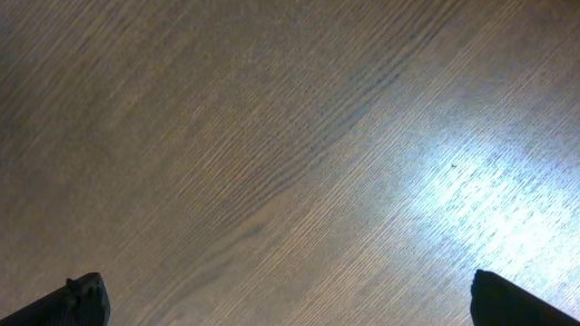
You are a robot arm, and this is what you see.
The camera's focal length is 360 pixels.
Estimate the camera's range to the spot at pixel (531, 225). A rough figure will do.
around 31 cm
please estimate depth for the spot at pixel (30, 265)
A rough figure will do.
around 27 cm
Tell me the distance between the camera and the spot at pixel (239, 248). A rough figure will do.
around 28 cm
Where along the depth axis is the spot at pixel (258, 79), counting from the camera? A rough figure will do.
around 27 cm
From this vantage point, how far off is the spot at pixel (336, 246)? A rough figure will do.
around 29 cm
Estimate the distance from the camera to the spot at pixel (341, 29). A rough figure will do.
around 27 cm
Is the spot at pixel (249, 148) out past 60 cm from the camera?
no
